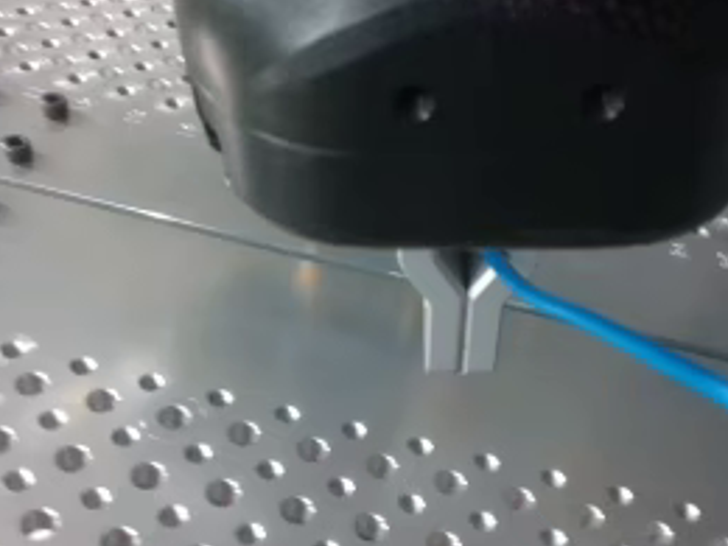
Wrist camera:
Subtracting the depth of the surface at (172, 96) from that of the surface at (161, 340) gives -0.10 meters.
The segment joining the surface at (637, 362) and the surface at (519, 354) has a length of 0.04 meters.
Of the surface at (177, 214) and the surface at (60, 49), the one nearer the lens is the surface at (177, 214).
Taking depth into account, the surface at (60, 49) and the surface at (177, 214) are 0.12 meters apart.
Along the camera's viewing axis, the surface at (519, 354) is 0.28 meters out.
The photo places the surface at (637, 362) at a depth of 0.28 meters.
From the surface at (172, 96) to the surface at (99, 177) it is 0.06 meters.
